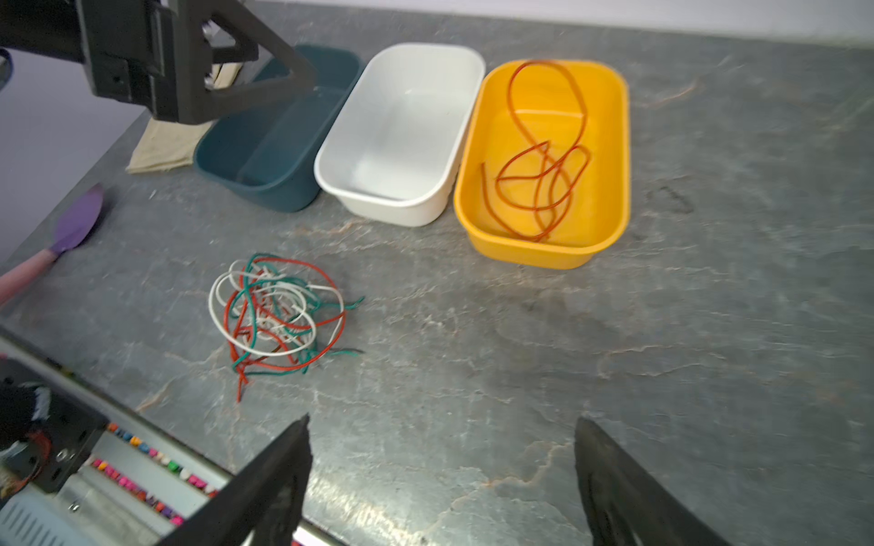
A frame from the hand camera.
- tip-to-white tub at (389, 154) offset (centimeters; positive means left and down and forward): [6.8, -1.9, 39.0]
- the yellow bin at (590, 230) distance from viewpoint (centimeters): 34.2
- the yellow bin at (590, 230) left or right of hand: right
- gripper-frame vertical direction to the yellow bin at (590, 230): down
